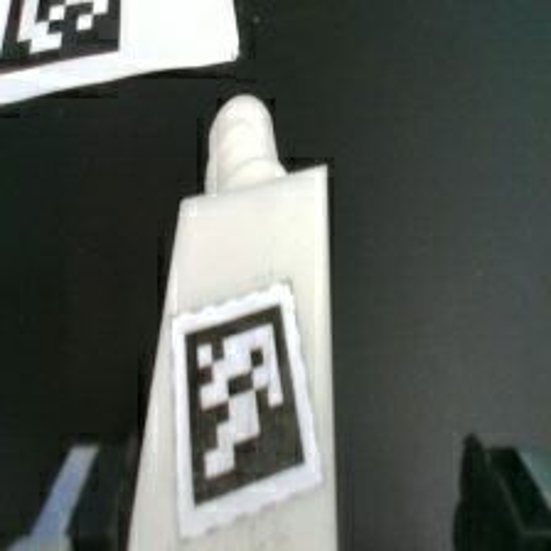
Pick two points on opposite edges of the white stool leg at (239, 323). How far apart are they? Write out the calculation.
True span ≈ 3.4 cm
Endpoints: (163, 323), (330, 323)
Apparent span = 330 - 163 = 167 px
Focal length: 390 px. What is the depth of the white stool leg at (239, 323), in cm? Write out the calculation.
Depth = focal length · true span / apparent span = 390 · 3.4 / 167 = 7.9 cm
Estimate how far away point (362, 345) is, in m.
0.119
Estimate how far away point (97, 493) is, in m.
0.071
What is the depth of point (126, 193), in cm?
13.7
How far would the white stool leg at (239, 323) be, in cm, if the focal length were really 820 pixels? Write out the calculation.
Depth = focal length · true span / apparent span = 820 · 3.4 / 167 = 16.7 cm
